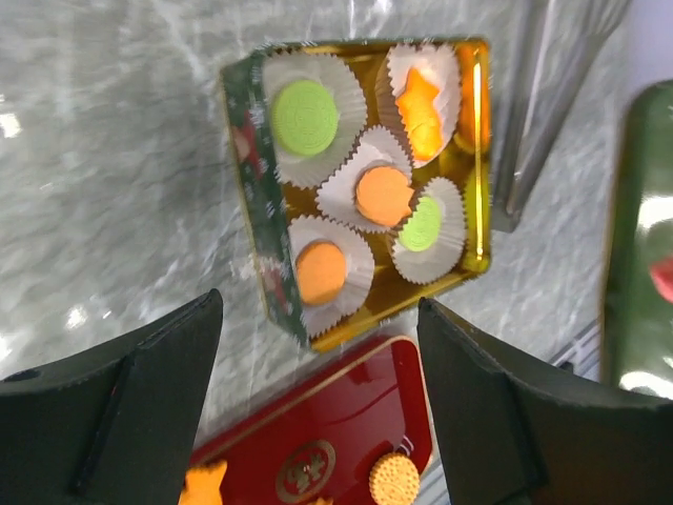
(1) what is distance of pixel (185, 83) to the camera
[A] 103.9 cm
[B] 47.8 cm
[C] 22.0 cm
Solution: [C]
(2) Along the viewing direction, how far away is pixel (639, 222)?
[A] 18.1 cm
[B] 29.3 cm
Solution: [A]
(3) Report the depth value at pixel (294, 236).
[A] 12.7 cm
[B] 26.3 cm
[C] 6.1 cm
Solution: [B]
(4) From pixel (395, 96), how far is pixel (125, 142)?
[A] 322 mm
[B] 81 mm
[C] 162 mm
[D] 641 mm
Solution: [C]
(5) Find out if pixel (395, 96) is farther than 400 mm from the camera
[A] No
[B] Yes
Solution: [A]
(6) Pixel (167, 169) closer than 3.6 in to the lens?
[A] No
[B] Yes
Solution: [A]
